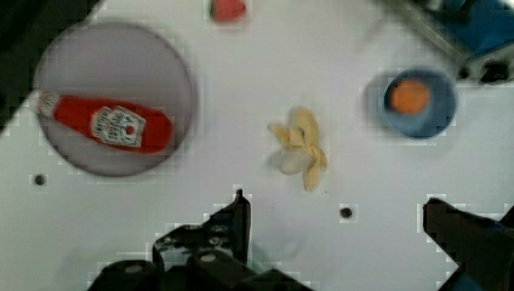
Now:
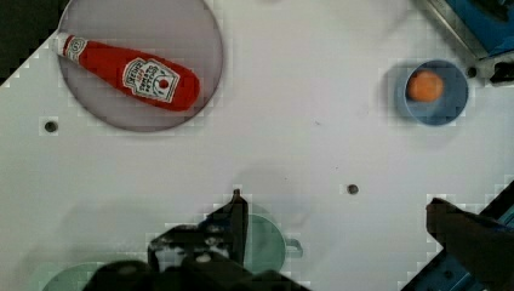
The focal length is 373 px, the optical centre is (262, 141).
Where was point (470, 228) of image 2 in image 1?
on the gripper
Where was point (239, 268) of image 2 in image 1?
on the gripper
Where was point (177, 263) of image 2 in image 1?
on the gripper
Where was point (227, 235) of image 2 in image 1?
on the gripper
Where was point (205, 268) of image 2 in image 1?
on the gripper
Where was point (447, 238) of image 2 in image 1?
on the gripper
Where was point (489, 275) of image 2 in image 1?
on the gripper
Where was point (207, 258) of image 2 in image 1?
on the gripper
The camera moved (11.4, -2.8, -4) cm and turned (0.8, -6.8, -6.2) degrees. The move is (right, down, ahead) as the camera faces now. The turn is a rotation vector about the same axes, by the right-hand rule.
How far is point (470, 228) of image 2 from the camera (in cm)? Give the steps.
In image 1: it moves with the camera, so can't triangulate
Depth: about 13.5 cm
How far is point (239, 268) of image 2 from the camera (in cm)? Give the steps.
In image 1: it moves with the camera, so can't triangulate
Depth: about 9.8 cm
